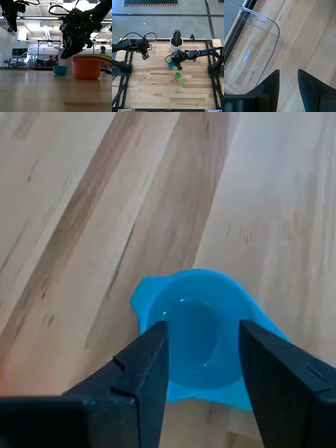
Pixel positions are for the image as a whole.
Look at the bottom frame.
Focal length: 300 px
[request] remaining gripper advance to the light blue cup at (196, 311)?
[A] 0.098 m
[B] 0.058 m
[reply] B
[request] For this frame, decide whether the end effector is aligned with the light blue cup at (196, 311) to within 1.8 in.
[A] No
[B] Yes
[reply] B
